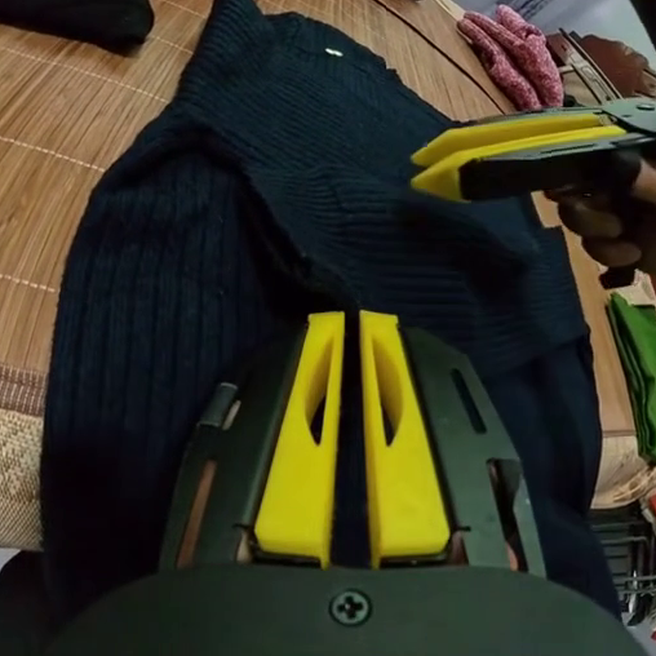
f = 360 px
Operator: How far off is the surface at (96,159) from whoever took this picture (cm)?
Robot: Roughly 17cm.
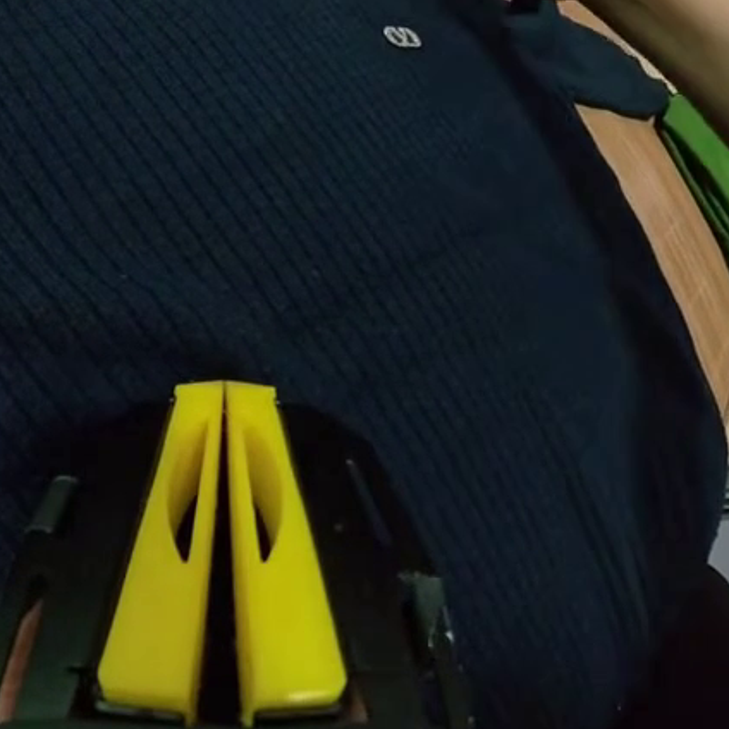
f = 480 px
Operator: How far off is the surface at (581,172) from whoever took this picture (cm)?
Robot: Roughly 41cm.
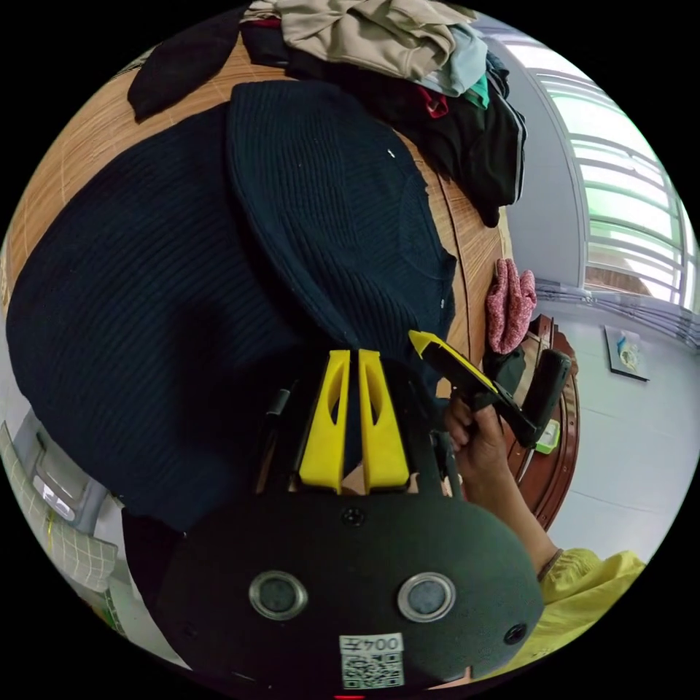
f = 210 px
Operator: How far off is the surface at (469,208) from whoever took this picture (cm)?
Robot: Roughly 53cm.
